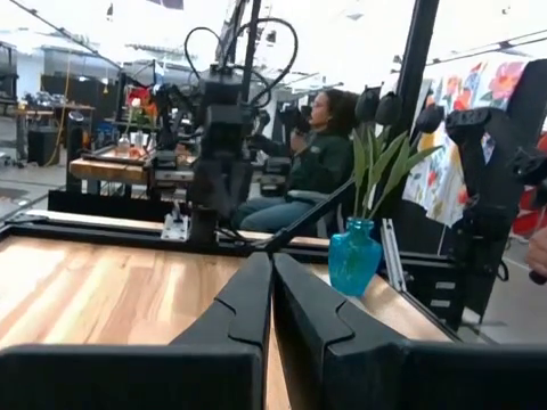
Query: Edge to edge, how wide is the blue vase seen at x=354, y=251 (metres)? Leave out the unit.
Result: 0.083
Query: Depth to the blue vase seen at x=354, y=251, please. Answer in metres. Leave out the unit.
Result: 0.608
